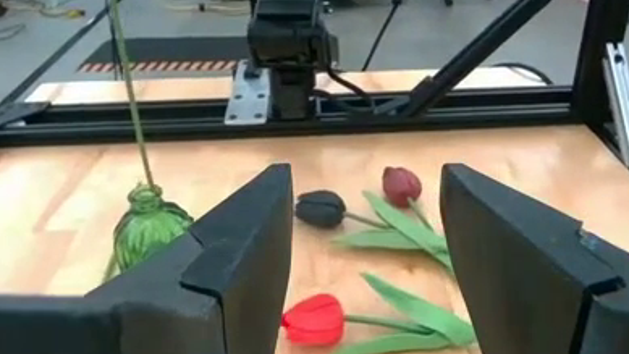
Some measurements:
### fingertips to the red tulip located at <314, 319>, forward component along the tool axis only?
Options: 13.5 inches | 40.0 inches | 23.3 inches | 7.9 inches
7.9 inches

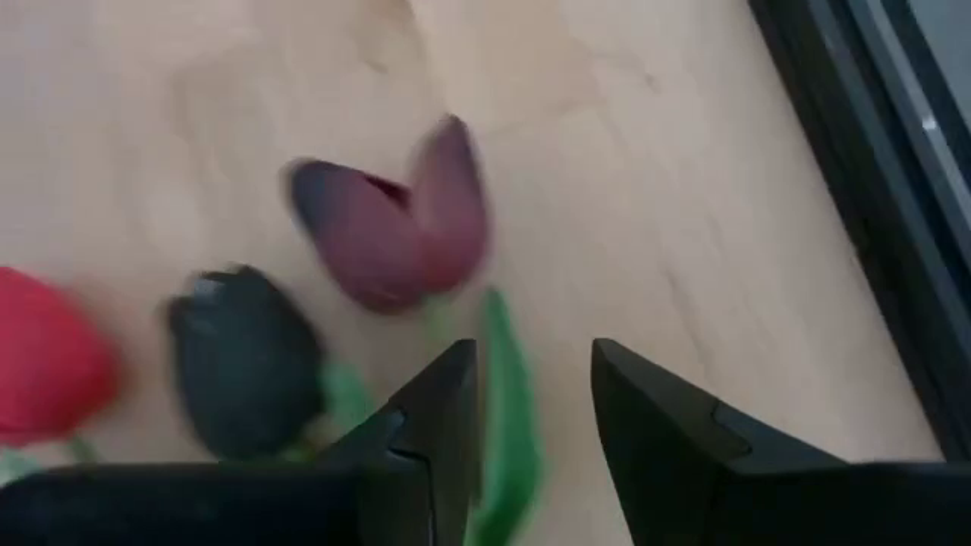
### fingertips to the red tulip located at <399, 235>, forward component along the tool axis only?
0.4 inches

